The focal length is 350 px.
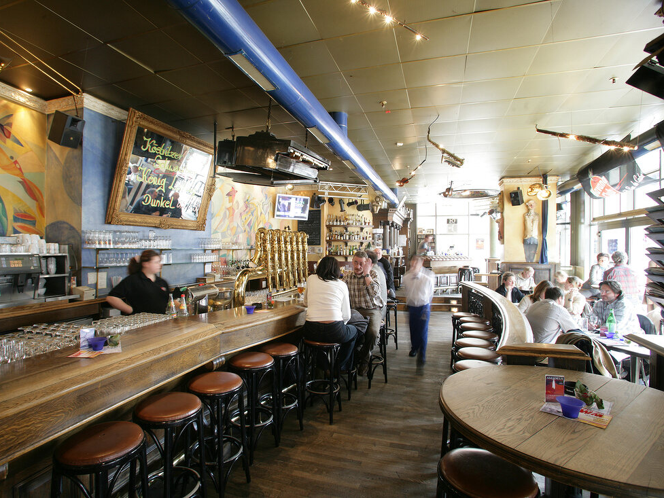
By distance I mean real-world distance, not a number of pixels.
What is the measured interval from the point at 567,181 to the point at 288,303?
9267 millimetres

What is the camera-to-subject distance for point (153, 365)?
7.05 feet

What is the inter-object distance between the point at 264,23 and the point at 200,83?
1411 mm

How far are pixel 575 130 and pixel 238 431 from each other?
7.08 metres

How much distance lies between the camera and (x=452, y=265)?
11124 mm

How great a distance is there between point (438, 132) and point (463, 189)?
261 inches

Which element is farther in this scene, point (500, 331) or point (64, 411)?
point (500, 331)

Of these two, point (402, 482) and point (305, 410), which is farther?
point (305, 410)

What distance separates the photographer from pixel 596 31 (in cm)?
348

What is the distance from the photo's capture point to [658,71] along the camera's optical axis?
2.94m

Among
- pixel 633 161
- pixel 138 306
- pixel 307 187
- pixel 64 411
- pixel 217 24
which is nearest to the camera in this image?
pixel 64 411

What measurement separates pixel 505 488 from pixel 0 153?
5833mm

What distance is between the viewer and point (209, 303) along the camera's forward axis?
3.60 metres

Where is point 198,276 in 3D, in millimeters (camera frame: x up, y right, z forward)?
(-538, -2592, 6676)

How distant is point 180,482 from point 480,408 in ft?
7.39

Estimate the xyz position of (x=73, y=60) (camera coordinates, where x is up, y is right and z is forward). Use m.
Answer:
(2.01, -2.77, 3.65)

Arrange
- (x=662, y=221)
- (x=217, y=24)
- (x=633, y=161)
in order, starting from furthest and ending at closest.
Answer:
(x=633, y=161) → (x=662, y=221) → (x=217, y=24)

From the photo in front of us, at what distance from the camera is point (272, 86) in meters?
3.28

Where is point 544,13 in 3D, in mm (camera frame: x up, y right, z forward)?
(2086, 1883, 3167)

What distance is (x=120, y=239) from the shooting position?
4.88m

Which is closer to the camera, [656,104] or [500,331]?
[500,331]

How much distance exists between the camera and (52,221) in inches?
181

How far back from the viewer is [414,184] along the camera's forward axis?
1178cm
